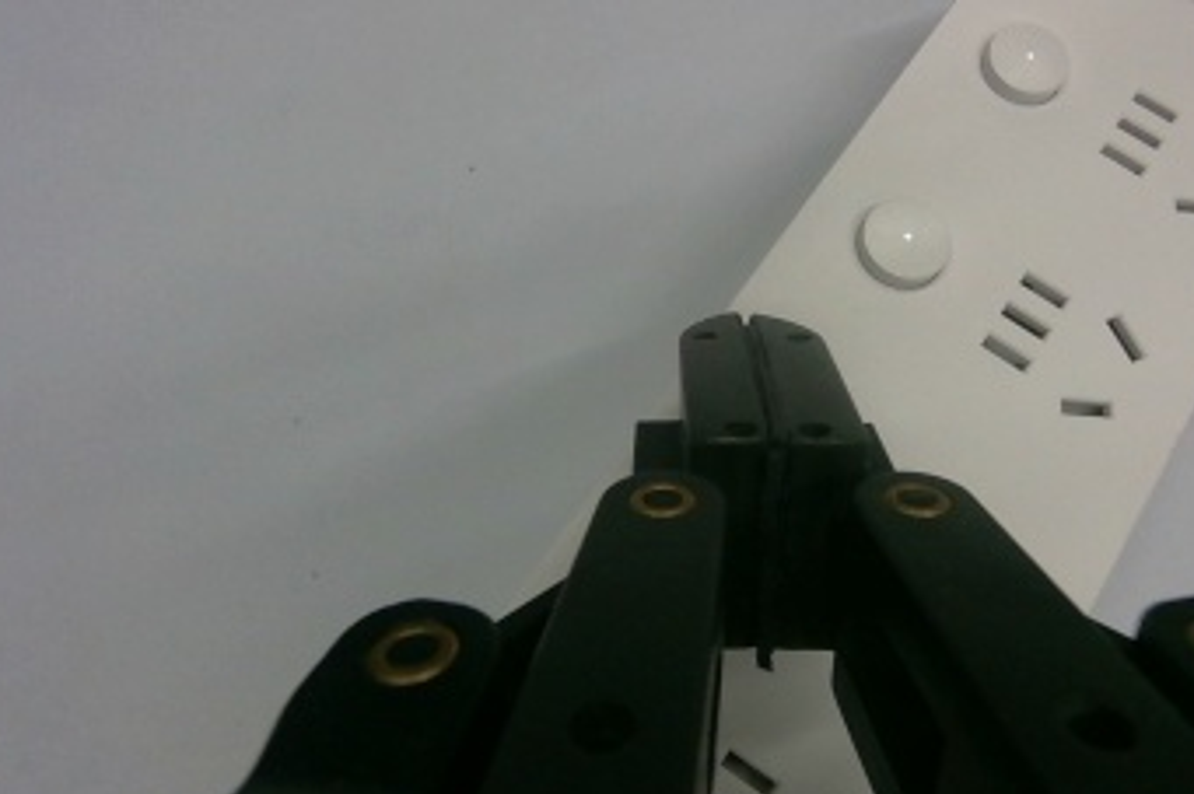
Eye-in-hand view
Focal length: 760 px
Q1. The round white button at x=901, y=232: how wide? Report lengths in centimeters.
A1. 1.4 cm

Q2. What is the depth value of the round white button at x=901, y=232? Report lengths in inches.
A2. 4.7 in

